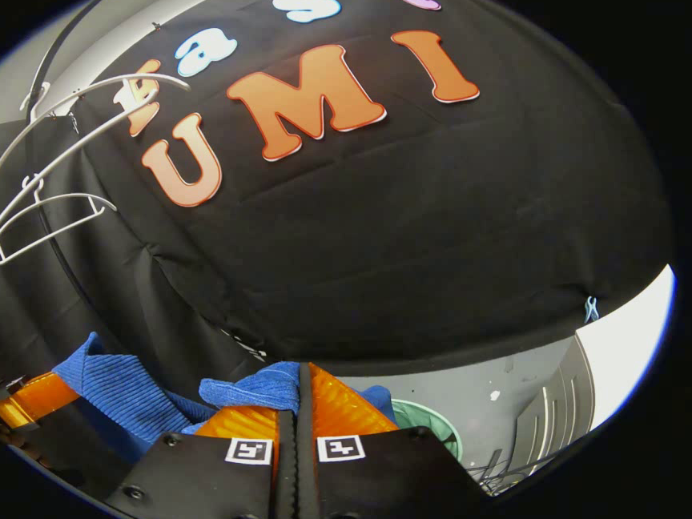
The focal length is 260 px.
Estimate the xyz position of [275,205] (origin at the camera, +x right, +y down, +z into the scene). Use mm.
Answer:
(-206, -186, 735)

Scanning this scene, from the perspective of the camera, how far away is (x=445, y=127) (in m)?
0.591

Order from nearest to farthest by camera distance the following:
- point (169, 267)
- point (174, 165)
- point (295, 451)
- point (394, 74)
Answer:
1. point (295, 451)
2. point (394, 74)
3. point (174, 165)
4. point (169, 267)

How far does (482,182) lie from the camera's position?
658 millimetres

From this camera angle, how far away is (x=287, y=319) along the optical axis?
98.6cm

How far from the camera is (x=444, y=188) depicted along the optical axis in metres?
0.682

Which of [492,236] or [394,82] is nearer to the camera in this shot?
[394,82]

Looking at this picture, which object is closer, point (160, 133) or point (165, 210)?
point (160, 133)

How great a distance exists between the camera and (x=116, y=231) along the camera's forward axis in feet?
2.271

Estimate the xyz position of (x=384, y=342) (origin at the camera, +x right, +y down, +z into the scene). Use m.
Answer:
(0.175, 0.387, 1.017)

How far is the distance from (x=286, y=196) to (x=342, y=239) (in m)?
0.223

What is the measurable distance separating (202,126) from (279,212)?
406mm

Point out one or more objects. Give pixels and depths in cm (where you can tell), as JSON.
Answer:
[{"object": "garment", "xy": [247, 388], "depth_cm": 10.3}, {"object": "wire rack", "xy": [38, 246]}]

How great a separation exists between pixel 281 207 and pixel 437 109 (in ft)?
1.887

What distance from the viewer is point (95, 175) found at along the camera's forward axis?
62.1cm

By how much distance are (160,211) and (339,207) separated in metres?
0.662

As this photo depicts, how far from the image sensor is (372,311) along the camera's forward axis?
36.48 inches

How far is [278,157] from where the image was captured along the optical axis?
2.154 feet
